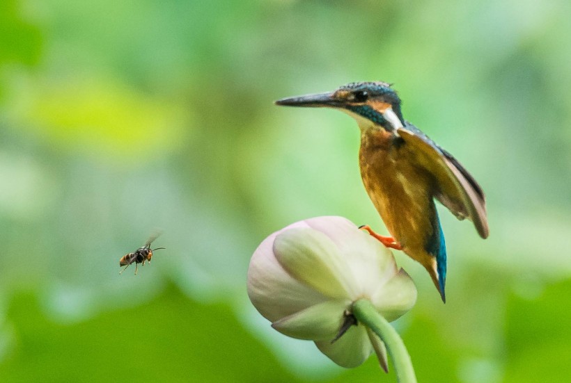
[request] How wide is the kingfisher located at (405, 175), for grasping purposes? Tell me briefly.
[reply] Approximately 0.06 m.
